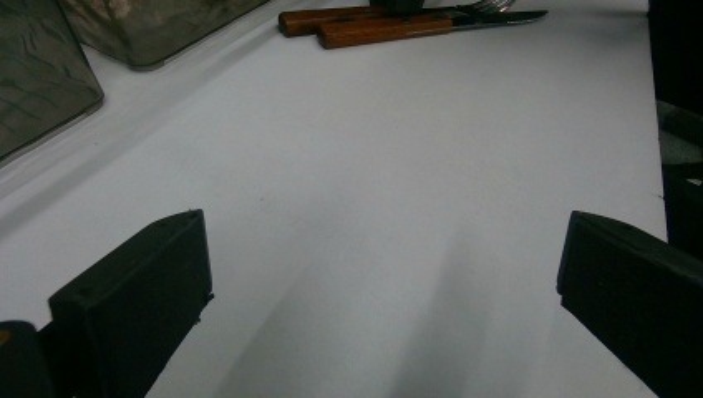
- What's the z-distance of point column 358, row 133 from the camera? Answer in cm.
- 18.5 centimetres
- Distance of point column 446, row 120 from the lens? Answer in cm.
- 20.1 centimetres
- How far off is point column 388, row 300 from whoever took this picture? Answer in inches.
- 5.2 inches
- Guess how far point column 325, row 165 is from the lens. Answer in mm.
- 169 millimetres
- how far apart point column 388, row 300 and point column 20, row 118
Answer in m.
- 0.164 metres
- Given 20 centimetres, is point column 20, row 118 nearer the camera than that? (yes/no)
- yes
